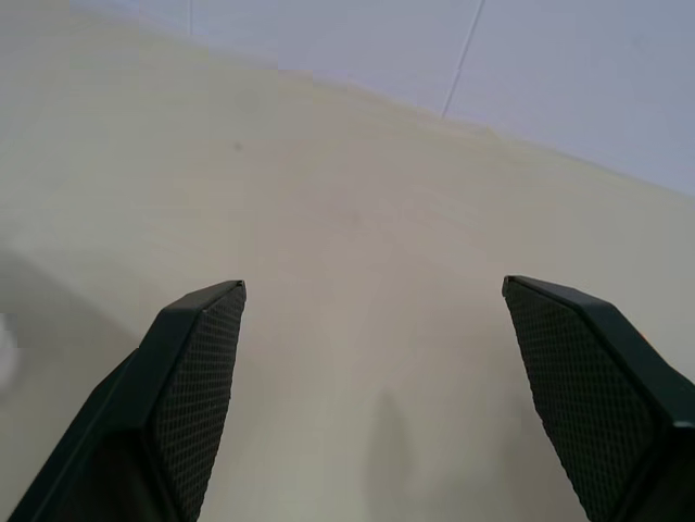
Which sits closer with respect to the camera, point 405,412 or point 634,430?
point 634,430

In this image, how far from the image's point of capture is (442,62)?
0.49 metres

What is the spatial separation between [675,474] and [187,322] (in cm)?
7.3

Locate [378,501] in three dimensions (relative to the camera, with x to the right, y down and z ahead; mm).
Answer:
(14, 92, 162)

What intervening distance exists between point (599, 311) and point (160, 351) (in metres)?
0.07

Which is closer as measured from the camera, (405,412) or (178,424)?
(178,424)

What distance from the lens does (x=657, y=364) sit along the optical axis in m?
0.06

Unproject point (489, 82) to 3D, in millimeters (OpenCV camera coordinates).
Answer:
(170, -206, 490)

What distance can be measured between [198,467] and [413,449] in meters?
0.13

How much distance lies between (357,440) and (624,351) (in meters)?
0.14

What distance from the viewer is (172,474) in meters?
0.06

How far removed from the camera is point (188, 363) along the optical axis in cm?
6.6

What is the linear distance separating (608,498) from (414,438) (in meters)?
0.12

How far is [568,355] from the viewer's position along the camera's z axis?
0.242 feet

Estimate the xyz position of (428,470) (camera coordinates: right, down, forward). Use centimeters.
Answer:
(3.5, 8.5, 17.2)

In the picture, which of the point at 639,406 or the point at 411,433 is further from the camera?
the point at 411,433

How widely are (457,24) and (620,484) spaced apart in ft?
1.66

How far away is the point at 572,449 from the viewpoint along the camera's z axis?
73mm

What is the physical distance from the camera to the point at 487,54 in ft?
1.56

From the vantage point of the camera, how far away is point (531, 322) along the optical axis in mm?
89

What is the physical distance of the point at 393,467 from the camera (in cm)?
17.4
